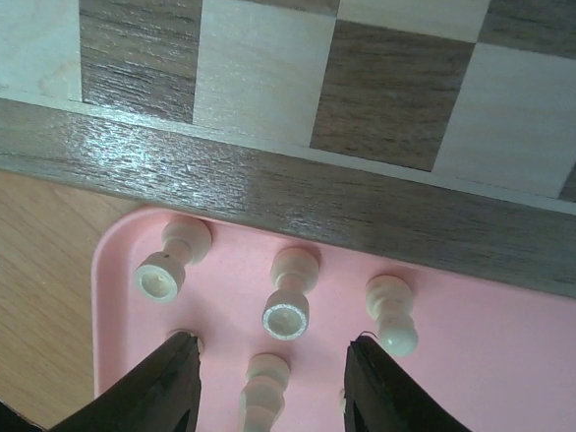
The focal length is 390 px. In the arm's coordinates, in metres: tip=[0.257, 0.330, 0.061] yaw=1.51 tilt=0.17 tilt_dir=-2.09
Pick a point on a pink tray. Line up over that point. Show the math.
Pink tray: pixel (497, 356)
Going straight down, the gripper lands at: (284, 319)
Gap right in the image ≈ 0.074 m
Gap up in the image ≈ -0.031 m
Image right, in the arm's axes = (cos(yaw), sin(yaw)) = (cos(1.51), sin(1.51)) = (0.061, 0.998)
Image up, in the arm's axes = (-sin(yaw), cos(yaw)) = (-0.998, 0.061)
Move = gap right × image right + gap up × image up = 0.074 × (0.061, 0.998) + (-0.031) × (-0.998, 0.061) = (0.035, 0.072) m
New position = tip + move = (0.257, 0.330) + (0.035, 0.072) = (0.292, 0.402) m
Distance to move = √(0.035² + 0.072²) = 0.080 m
Lined up to begin with (within 0.02 m)? 0.080 ≥ 0.02, so no
